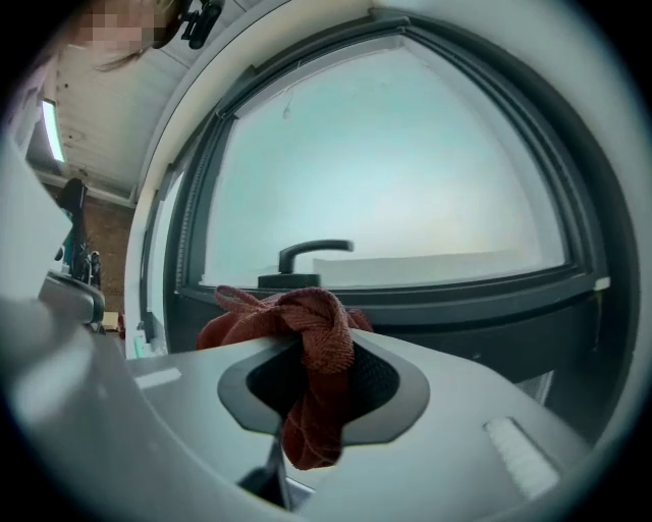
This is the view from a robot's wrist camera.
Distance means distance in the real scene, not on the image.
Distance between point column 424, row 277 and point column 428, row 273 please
about 0.7 cm
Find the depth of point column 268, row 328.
about 8.2 cm
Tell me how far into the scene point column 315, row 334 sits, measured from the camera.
about 7.1 cm
